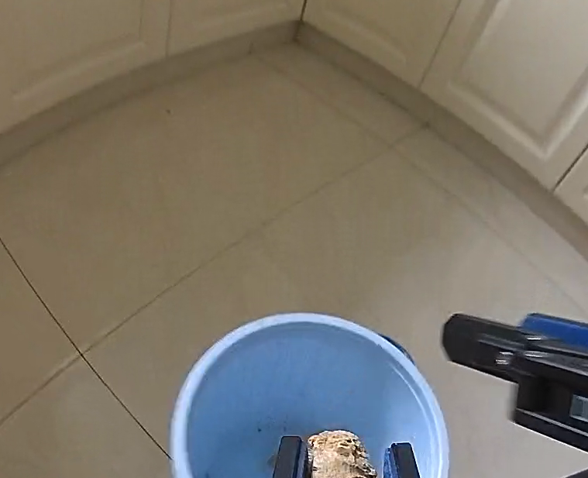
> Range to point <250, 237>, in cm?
The depth of point <250, 237> is 95.8 cm.
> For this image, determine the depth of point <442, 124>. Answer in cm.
The range from the camera to point <442, 124> is 126.3 cm.
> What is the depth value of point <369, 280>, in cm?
Point <369, 280> appears at a camera distance of 94.4 cm.
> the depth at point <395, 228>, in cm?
Measured from the camera, point <395, 228> is 104.0 cm away.
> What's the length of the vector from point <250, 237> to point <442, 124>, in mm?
Between point <250, 237> and point <442, 124>, the distance is 638 mm.
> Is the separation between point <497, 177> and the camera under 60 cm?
No
